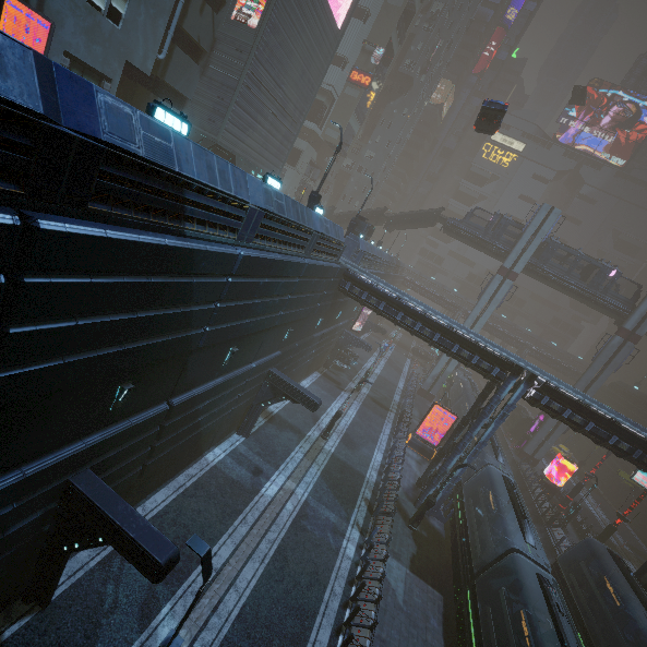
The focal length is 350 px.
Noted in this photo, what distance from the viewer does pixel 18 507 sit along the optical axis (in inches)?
323

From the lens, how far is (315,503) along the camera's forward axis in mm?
20024

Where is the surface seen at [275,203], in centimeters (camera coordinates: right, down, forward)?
(-173, -431, 1243)

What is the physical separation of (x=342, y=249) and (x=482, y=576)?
1888 cm

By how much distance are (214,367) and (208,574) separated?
285 inches

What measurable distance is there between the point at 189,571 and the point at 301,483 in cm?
833

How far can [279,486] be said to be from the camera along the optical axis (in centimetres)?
1989

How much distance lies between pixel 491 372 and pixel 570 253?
28.5m

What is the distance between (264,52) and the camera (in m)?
22.1

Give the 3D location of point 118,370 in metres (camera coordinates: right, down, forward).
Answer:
(-5.14, 1.17, 8.66)

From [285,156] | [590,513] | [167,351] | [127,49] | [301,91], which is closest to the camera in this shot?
[167,351]

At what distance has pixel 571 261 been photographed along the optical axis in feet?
147

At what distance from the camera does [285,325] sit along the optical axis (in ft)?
63.9

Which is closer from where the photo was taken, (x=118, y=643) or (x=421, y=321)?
(x=118, y=643)

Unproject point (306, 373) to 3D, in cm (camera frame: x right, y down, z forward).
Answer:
(-171, 479, 3354)

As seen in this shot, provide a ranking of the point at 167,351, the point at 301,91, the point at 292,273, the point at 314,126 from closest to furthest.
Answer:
the point at 167,351 < the point at 292,273 < the point at 301,91 < the point at 314,126

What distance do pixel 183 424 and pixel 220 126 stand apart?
747 inches

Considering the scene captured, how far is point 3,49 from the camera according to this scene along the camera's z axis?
14.9 ft

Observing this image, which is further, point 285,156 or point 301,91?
point 285,156

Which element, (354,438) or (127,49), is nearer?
(127,49)

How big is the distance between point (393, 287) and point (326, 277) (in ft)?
21.0

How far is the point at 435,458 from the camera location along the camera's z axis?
25997 millimetres

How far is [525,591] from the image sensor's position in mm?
16781
